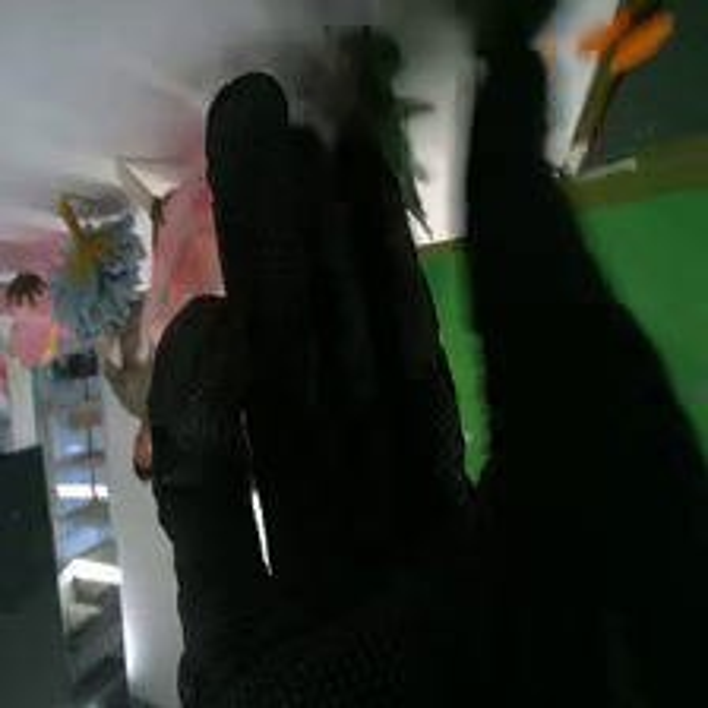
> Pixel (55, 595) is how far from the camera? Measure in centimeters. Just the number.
65.6
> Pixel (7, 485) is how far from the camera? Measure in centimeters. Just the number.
61.4
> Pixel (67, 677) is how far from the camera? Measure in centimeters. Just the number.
67.1
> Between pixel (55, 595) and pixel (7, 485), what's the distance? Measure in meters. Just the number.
0.139
